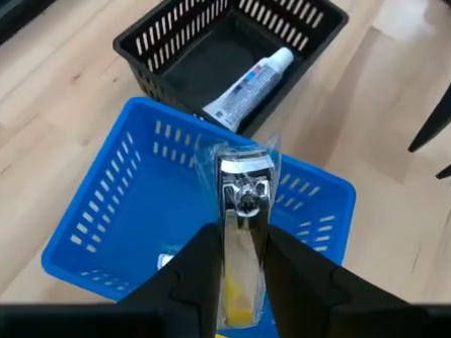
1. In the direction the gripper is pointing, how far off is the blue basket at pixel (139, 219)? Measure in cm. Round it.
11
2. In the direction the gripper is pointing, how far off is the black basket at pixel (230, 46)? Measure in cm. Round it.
23
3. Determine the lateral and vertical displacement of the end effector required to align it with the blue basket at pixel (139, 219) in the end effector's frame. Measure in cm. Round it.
left: 6 / down: 5
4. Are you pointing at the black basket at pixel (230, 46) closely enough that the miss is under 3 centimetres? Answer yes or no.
no
